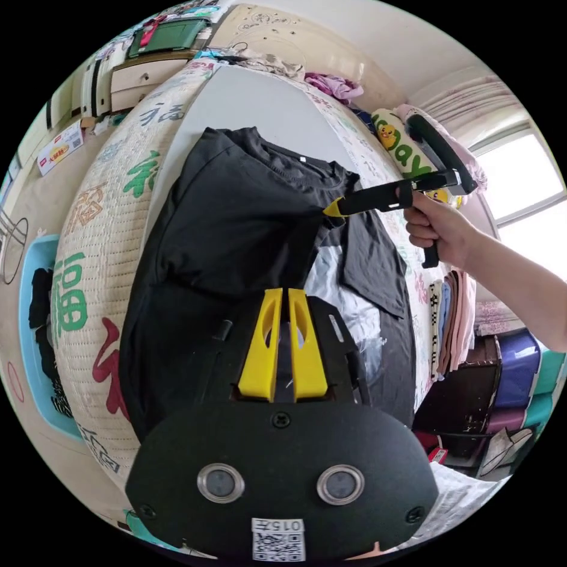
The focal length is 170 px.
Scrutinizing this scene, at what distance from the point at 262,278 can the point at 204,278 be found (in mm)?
63

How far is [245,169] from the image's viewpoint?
205 mm

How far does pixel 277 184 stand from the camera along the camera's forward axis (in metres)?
0.231

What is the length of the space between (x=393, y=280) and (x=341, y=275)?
172 millimetres

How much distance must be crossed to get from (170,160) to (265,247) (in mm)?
189

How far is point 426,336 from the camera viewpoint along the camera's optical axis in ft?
1.403

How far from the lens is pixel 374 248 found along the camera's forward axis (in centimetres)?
31.1

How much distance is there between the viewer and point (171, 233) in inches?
5.78

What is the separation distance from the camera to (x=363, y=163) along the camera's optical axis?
494 mm

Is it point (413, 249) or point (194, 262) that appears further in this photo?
point (413, 249)

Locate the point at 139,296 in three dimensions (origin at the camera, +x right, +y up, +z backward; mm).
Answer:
(-132, -11, -121)

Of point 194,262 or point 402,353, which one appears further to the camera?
point 402,353

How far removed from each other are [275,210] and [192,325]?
0.557 ft

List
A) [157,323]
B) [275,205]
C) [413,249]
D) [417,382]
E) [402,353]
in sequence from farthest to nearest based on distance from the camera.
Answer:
[413,249]
[417,382]
[402,353]
[275,205]
[157,323]

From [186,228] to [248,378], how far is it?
0.163 m

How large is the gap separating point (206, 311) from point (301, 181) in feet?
0.824

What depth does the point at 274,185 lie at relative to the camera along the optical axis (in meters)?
0.225

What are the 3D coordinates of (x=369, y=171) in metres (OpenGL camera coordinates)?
(0.315, 0.416, -0.496)

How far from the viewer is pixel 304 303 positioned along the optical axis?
0.354 ft

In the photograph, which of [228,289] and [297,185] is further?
[297,185]

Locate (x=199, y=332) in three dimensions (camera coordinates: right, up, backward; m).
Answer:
(-0.079, -0.046, -0.144)

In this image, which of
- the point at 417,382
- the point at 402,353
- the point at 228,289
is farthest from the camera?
the point at 417,382

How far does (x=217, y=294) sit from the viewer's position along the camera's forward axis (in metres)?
0.160
